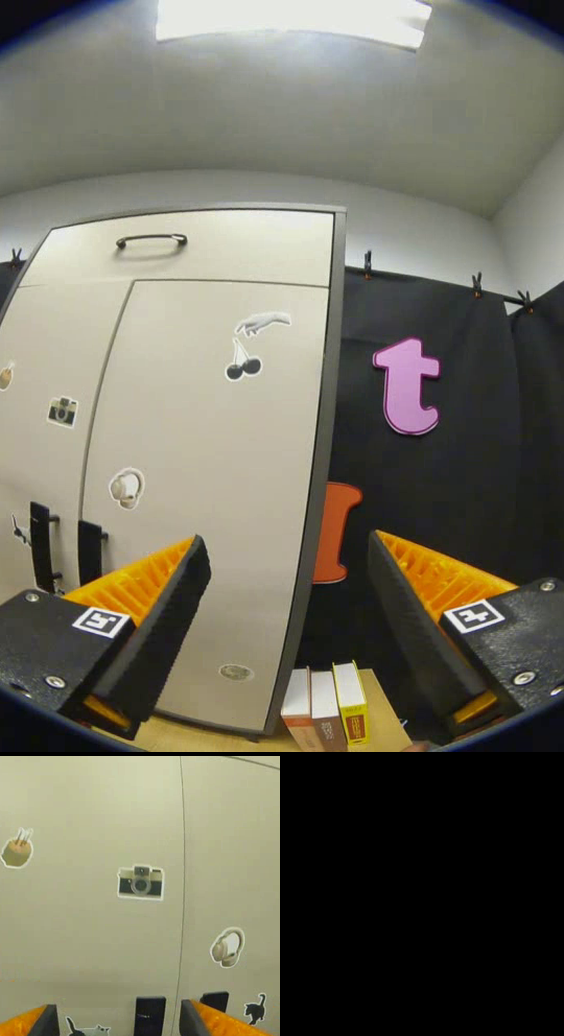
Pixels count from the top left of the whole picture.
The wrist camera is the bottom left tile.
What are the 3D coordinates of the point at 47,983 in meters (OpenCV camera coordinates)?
(-0.124, 0.137, 0.318)

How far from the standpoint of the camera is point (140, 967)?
33.6 centimetres

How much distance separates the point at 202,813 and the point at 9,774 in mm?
309

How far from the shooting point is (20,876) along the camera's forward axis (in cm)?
32.2

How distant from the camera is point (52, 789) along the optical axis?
333 millimetres

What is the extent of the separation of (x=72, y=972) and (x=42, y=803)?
27.3 centimetres

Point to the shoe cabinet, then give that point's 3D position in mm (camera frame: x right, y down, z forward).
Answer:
(85, 934), at (-70, 57, 330)

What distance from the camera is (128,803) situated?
34.9cm

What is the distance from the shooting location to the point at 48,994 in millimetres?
317

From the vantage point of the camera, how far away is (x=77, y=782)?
34.0cm

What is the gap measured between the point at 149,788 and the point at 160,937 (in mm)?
245

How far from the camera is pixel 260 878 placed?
1.209ft

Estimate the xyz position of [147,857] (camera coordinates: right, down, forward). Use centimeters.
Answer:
(1.2, -5.9, 34.9)

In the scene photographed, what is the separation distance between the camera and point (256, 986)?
14.08 inches

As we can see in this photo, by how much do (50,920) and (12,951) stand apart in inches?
2.97
